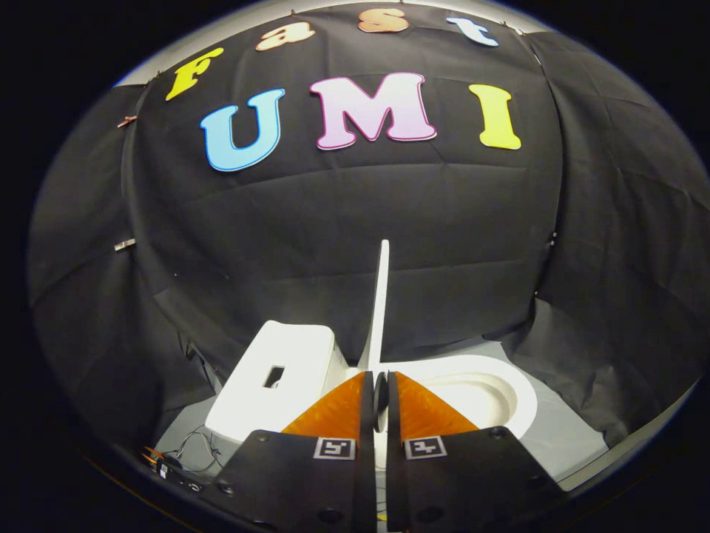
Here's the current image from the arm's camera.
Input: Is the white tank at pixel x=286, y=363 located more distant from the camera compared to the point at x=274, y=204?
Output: no
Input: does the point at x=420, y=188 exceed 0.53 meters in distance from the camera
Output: yes
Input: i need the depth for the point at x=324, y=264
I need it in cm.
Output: 88.6
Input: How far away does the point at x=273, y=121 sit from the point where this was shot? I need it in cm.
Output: 60.7
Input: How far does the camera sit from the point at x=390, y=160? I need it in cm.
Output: 68.0
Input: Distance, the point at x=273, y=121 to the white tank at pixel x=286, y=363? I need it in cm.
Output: 81.3
